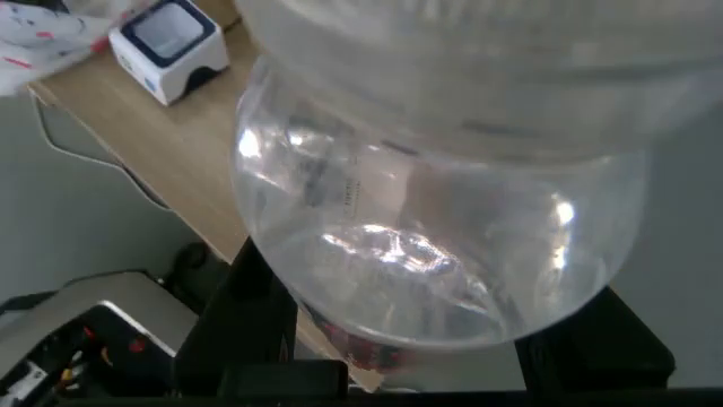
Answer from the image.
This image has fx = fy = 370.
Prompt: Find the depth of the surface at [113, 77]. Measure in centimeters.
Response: The surface at [113, 77] sits about 48.3 cm away.

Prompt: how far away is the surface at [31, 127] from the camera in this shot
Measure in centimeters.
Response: Maybe 116.5 cm.

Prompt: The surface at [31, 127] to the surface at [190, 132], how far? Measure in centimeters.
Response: About 109.1 cm apart.

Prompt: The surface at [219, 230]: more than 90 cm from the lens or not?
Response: Nope

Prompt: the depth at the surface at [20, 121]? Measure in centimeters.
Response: The surface at [20, 121] sits about 116.6 cm away.

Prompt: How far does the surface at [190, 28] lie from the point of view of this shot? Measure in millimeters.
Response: About 459 mm from the camera.

